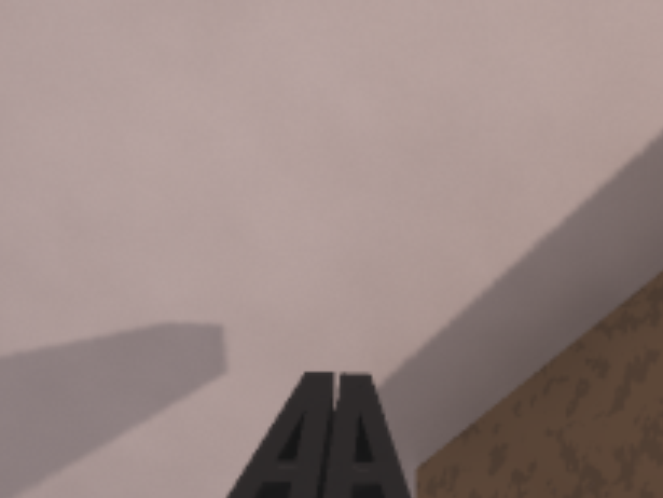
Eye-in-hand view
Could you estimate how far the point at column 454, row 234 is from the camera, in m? Roughly 0.144 metres from the viewpoint.
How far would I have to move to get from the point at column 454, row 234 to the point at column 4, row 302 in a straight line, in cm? It comes to 8.9 centimetres.
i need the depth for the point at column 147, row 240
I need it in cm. Looks like 15.3 centimetres.
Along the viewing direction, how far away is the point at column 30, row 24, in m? It's 0.129 metres away.
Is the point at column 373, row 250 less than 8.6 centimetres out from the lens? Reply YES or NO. NO.
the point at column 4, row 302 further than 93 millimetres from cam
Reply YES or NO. YES.
